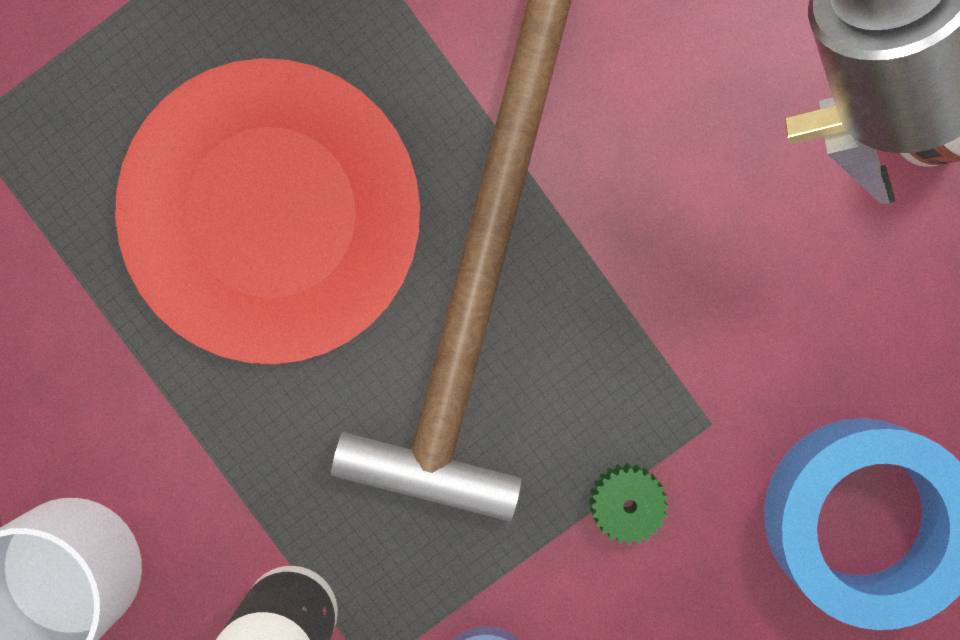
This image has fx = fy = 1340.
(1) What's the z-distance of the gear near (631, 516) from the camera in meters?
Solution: 0.790
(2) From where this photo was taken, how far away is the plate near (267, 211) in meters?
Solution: 0.797
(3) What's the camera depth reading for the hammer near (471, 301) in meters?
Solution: 0.779
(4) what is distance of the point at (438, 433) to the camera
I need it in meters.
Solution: 0.783
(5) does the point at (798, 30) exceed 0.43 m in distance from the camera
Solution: yep
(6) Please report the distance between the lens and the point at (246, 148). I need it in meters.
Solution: 0.795
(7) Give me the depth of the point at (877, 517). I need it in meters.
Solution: 0.811
